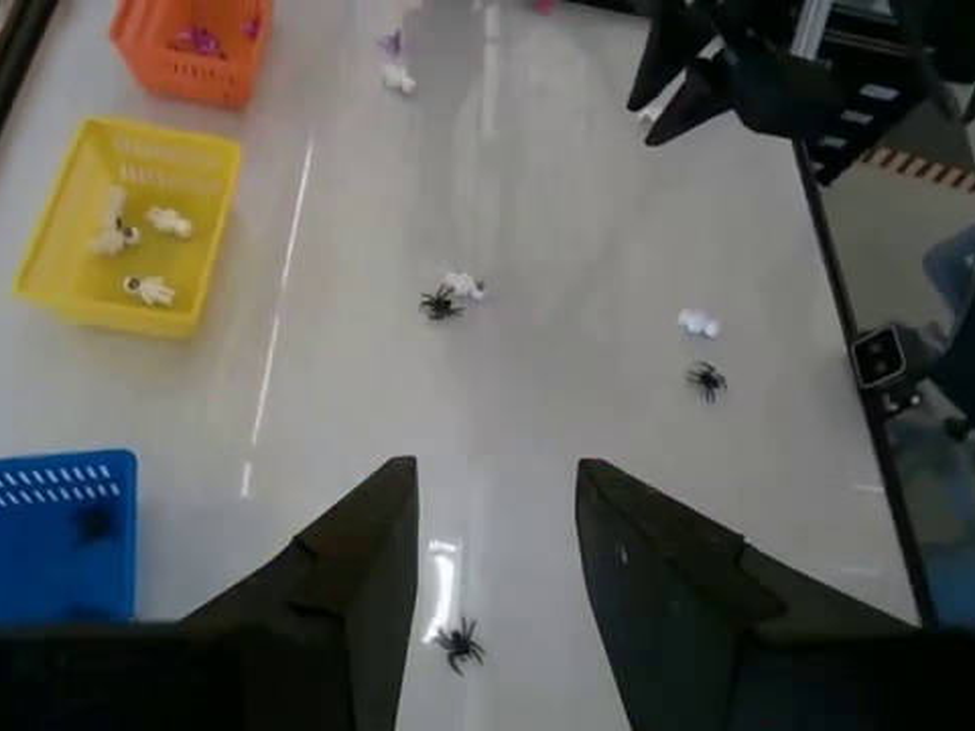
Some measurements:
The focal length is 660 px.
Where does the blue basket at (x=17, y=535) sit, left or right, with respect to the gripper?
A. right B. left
B. left
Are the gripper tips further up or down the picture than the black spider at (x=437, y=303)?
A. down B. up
A. down
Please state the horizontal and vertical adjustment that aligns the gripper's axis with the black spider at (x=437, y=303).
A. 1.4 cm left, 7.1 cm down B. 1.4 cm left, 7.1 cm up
A. 1.4 cm left, 7.1 cm down
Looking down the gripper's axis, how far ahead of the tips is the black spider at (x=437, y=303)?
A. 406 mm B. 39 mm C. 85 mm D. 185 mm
A. 406 mm
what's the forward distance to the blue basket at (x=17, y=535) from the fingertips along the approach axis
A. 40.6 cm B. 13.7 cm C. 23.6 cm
C. 23.6 cm
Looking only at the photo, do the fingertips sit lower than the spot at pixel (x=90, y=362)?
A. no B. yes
B. yes
